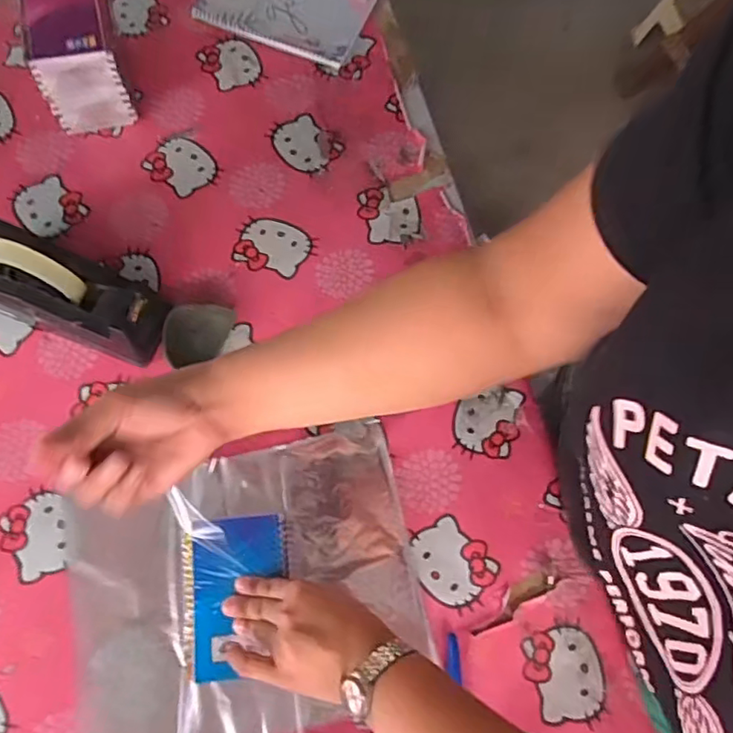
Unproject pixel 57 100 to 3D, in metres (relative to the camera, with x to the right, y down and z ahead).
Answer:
(-0.354, -0.305, 0.609)

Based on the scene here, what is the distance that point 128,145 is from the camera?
667mm

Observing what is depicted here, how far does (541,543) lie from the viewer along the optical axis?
0.594 meters

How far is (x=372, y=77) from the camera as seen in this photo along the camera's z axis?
2.380ft

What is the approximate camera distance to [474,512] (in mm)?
591

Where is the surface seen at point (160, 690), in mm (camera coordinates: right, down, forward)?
(-189, 294, 512)

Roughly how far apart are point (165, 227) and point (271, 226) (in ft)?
0.408

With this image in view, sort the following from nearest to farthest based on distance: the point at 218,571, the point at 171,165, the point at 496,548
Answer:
1. the point at 218,571
2. the point at 496,548
3. the point at 171,165

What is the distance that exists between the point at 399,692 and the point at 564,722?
9.93 inches

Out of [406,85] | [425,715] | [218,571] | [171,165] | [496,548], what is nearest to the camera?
[425,715]

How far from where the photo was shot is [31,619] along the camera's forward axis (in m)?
0.521

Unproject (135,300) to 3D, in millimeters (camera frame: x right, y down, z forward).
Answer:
(-225, -65, 529)

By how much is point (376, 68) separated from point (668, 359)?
0.633 meters

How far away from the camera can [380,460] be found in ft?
1.944

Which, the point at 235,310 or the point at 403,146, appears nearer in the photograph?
the point at 235,310

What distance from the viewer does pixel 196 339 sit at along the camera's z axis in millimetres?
598

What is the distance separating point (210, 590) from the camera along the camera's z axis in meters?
0.500

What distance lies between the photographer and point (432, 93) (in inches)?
63.88

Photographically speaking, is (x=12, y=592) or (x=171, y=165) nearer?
(x=12, y=592)

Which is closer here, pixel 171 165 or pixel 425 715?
pixel 425 715

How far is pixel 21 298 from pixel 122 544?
0.258 m

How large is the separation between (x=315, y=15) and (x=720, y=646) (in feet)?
2.561

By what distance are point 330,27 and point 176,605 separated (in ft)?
2.340
